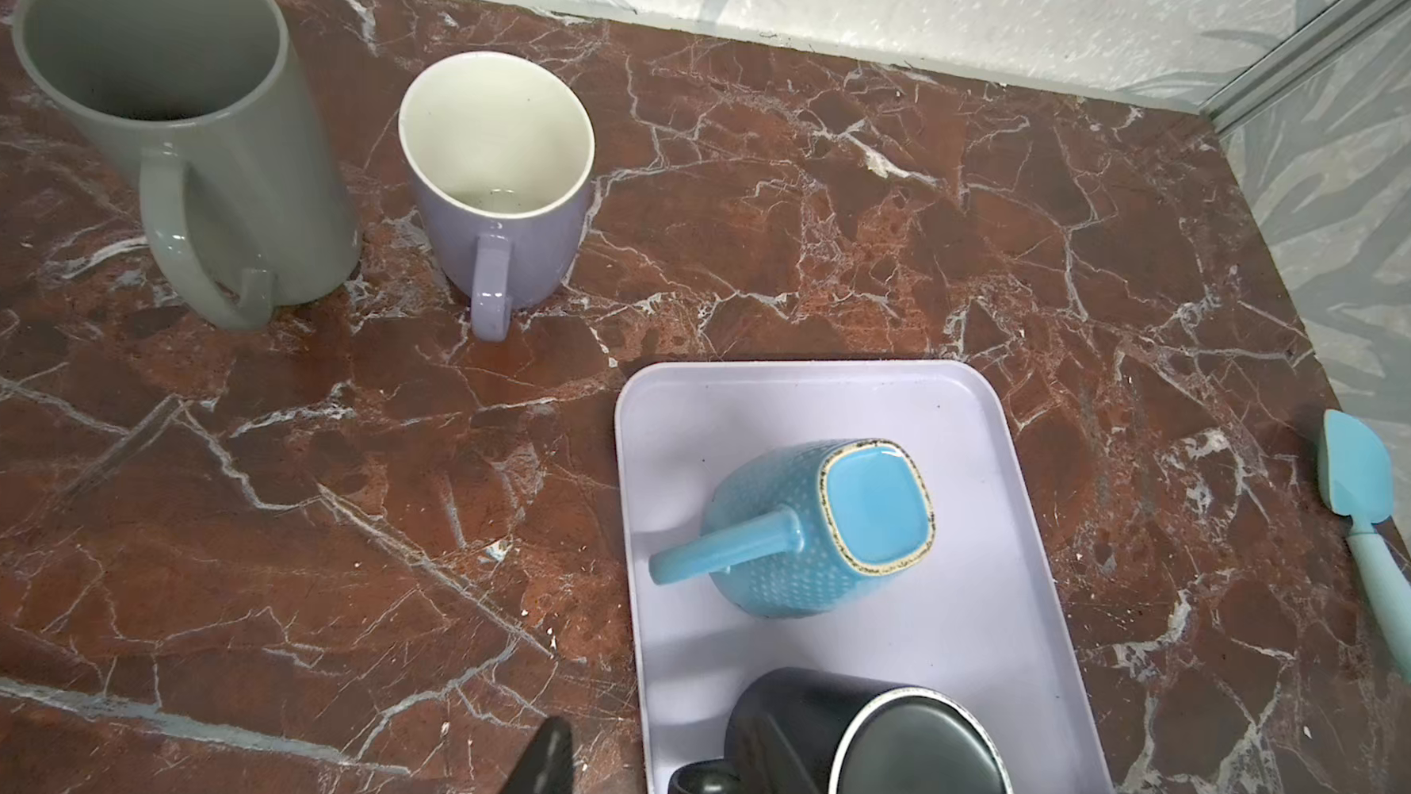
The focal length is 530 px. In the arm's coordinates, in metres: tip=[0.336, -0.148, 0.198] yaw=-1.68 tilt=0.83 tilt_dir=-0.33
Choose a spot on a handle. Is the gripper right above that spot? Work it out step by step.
Handle: at (161, 184)
Where the gripper would land: (561, 683)
Offset right in the image ≈ -0.157 m
Offset up in the image ≈ 0.160 m
Image right, in the arm's axes = (cos(yaw), sin(yaw)) = (cos(-1.68), sin(-1.68)) = (-0.109, -0.994)
Image up, in the arm's axes = (-sin(yaw), cos(yaw)) = (0.994, -0.109)
Move = offset right × image right + offset up × image up = -0.157 × (-0.109, -0.994) + 0.160 × (0.994, -0.109) = (0.176, 0.139) m
New position = tip + move = (0.336, -0.148) + (0.176, 0.139) = (0.512, -0.009) m
Length of the move = √(0.176² + 0.139²) = 0.224 m
Lined up (within 0.02 m)? 0.224 ≥ 0.02, so no
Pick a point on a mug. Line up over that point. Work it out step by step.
Mug: at (161, 55)
Where the gripper would land: (561, 683)
Offset right in the image ≈ -0.188 m
Offset up in the image ≈ 0.236 m
Image right, in the arm's axes = (cos(yaw), sin(yaw)) = (cos(-1.68), sin(-1.68)) = (-0.109, -0.994)
Image up, in the arm's axes = (-sin(yaw), cos(yaw)) = (0.994, -0.109)
Move = offset right × image right + offset up × image up = -0.188 × (-0.109, -0.994) + 0.236 × (0.994, -0.109) = (0.255, 0.161) m
New position = tip + move = (0.336, -0.148) + (0.255, 0.161) = (0.591, 0.013) m
Length of the move = √(0.255² + 0.161²) = 0.302 m
Lined up before moving (within 0.02 m)? 0.302 ≥ 0.02, so no
